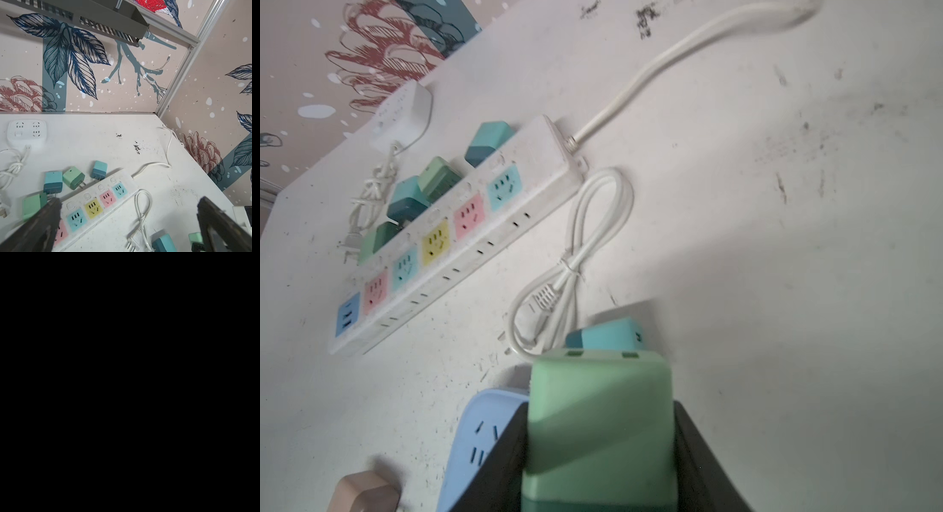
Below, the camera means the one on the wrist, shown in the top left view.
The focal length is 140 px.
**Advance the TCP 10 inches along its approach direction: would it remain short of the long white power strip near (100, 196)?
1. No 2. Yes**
1

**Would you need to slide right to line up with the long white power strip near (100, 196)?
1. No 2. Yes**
1

